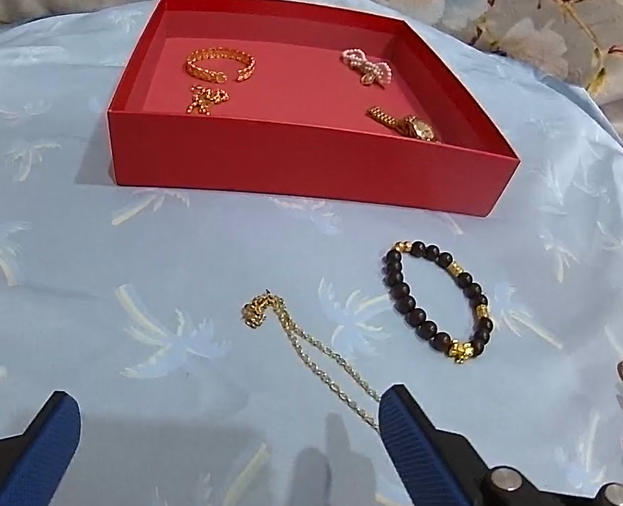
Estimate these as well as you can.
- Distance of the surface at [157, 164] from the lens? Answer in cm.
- 22 cm
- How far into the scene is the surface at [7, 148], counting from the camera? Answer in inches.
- 9 in
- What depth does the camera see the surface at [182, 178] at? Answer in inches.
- 9 in
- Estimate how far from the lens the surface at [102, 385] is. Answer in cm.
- 14 cm
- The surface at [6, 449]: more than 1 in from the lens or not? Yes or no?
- yes
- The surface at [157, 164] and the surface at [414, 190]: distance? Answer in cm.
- 15 cm
